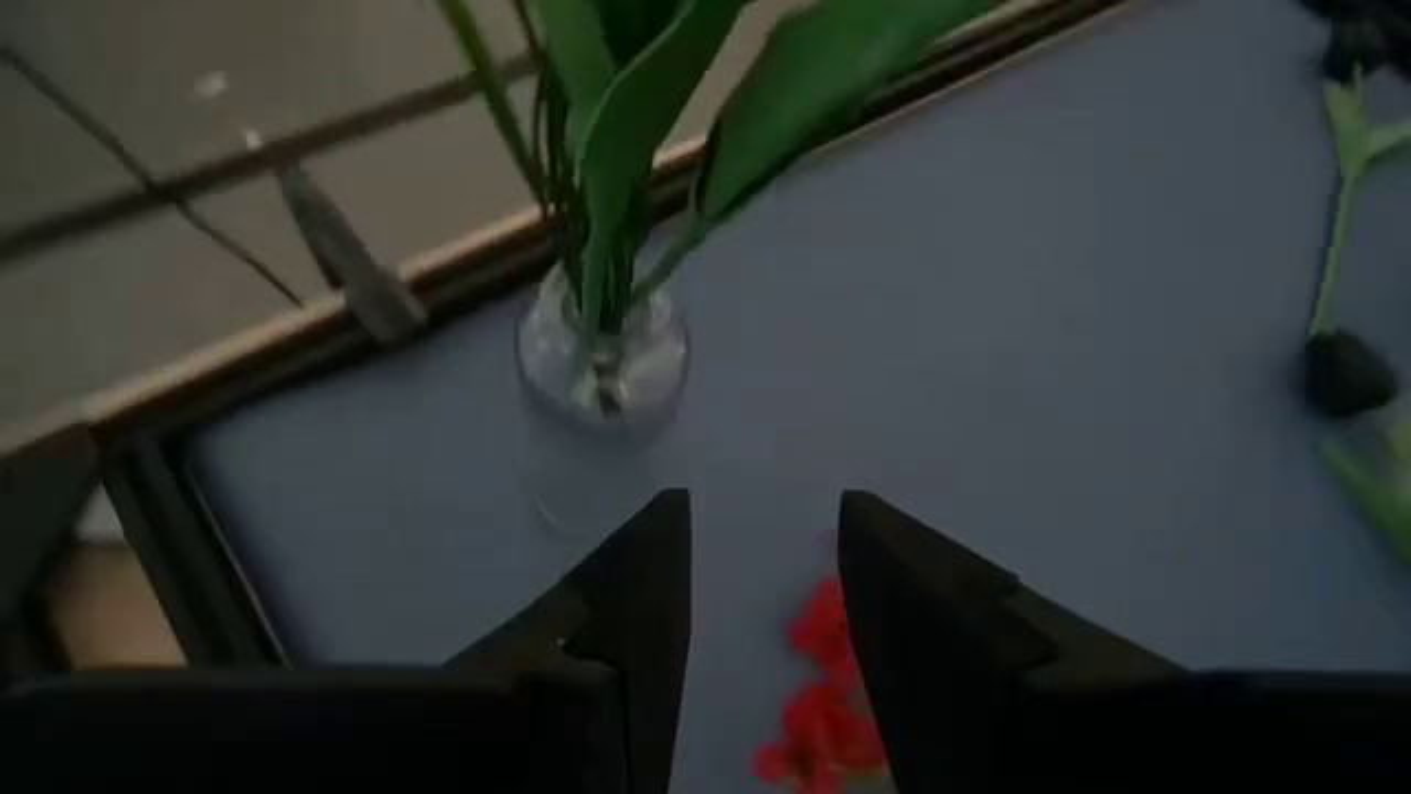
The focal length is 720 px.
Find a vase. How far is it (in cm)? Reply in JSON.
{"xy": [609, 384], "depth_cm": 20.4}
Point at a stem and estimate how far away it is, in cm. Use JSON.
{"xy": [1319, 323], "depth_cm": 41.9}
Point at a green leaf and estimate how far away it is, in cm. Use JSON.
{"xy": [653, 87], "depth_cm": 12.3}
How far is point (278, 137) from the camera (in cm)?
128.3
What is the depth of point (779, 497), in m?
0.321
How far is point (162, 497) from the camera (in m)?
0.273
